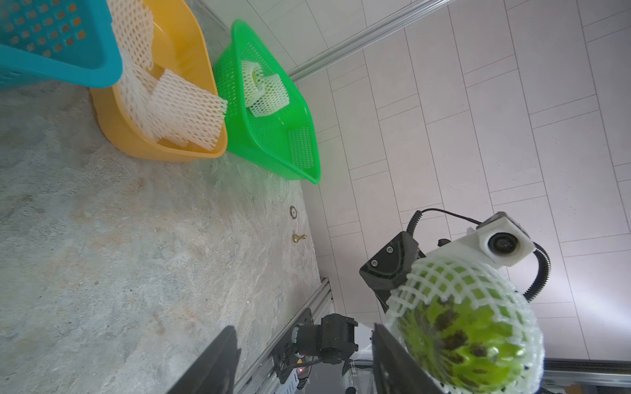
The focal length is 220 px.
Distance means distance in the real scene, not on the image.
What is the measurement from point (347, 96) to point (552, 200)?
2.079 feet

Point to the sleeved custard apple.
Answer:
(467, 327)

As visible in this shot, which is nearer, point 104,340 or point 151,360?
point 104,340

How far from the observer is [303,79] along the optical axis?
81.4cm

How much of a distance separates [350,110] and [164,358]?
2.494ft

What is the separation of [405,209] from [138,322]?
0.701 meters

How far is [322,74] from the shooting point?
2.577 ft

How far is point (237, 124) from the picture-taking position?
38.7cm

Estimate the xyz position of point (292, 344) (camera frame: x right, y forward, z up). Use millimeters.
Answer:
(-31, 502, -294)

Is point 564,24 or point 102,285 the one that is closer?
point 102,285

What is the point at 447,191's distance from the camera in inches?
26.25

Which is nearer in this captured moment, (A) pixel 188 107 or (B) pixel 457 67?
(A) pixel 188 107

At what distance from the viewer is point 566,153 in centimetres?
55.6

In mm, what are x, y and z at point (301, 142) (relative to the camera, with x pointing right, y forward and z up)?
(-18, 714, 194)

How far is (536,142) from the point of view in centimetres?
57.7

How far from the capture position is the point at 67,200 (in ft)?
0.725

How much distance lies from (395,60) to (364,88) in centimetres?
11.4

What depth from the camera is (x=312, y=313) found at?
646 millimetres
